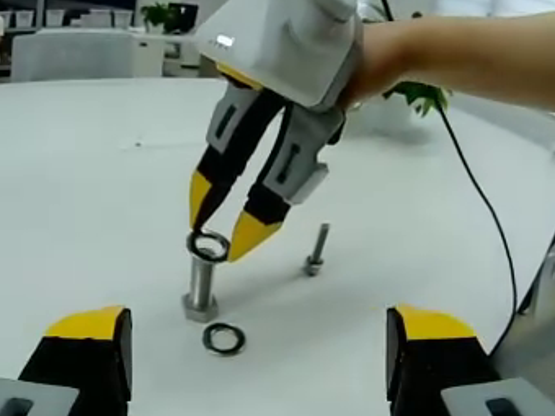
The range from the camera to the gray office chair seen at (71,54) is 102.7 cm.
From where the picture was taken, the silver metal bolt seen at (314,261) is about 35.1 cm away.
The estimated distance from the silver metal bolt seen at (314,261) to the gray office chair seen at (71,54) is 107.2 cm.
